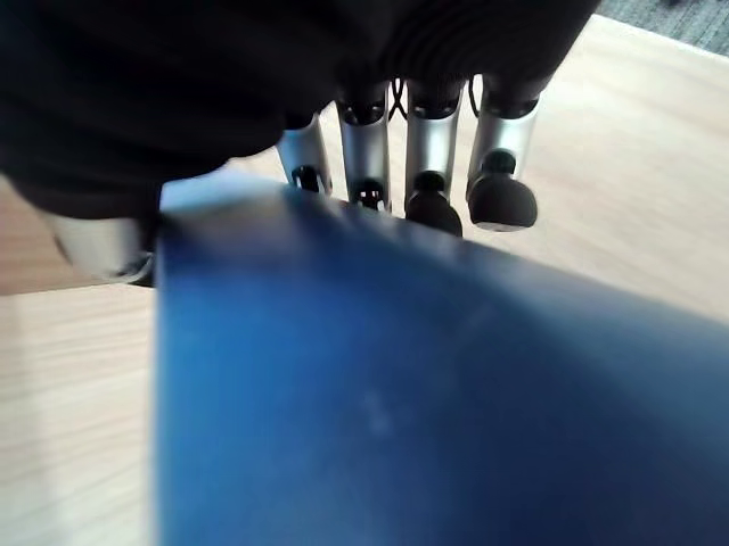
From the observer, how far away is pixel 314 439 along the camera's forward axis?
0.223ft

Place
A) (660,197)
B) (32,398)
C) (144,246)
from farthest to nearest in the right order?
(660,197), (32,398), (144,246)

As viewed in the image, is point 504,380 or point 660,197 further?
point 660,197

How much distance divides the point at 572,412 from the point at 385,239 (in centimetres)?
5.9

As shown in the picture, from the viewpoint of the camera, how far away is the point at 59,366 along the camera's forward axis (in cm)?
24.5

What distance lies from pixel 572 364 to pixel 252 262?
0.079 m

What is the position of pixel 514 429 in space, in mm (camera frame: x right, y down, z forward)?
(31, 26, 67)

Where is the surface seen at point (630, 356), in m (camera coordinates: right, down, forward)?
(0.064, 0.015, 0.081)

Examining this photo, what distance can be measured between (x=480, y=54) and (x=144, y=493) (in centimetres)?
27.1

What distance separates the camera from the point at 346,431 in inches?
2.69

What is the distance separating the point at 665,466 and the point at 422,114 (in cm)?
10.7

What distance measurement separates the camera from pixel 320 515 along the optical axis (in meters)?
0.061

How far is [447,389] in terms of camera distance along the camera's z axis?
0.238 feet

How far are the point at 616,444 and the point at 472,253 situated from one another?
0.053 m

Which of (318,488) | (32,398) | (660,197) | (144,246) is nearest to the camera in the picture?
(318,488)

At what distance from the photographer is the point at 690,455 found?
6.3cm

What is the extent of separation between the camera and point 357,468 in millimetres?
64

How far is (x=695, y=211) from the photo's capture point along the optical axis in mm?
331

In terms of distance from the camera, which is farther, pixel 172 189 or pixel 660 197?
pixel 660 197

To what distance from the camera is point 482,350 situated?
0.259 ft

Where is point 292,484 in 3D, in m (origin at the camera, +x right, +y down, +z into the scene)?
(-0.010, 0.035, 0.065)

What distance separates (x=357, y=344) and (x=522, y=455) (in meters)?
0.037
